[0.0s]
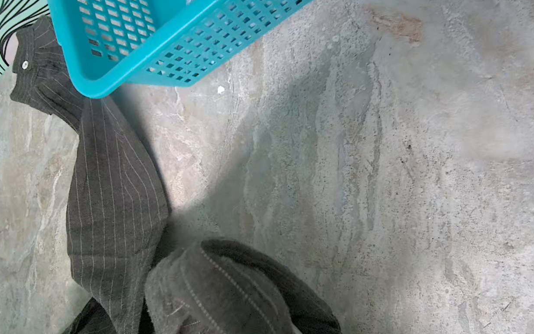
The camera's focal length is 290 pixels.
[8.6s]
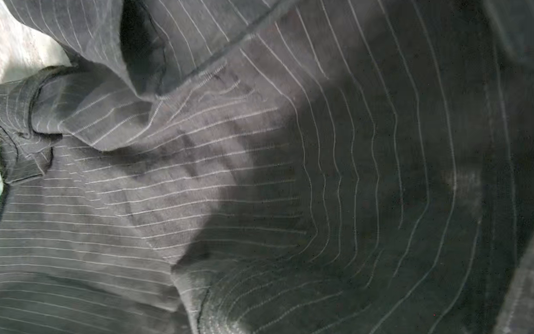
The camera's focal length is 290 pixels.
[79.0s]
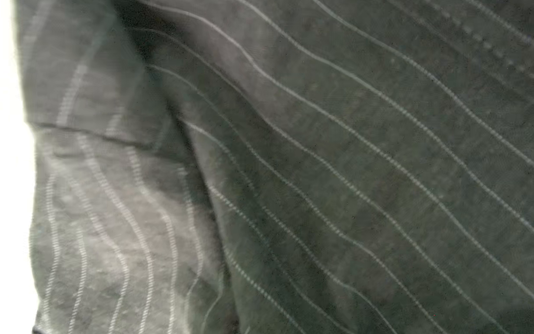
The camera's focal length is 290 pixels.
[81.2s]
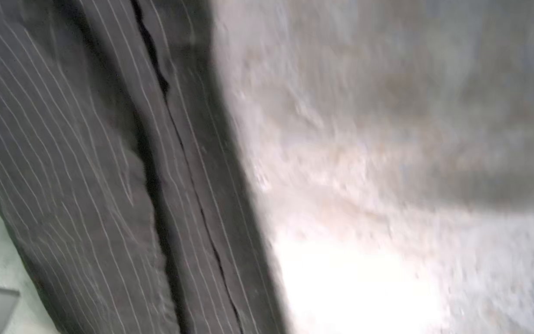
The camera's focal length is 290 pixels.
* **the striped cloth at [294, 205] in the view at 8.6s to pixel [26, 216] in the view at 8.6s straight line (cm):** 37
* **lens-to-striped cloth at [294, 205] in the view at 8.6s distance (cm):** 19
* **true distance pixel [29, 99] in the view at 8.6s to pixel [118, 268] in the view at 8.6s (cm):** 17
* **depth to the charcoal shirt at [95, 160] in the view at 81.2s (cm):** 18
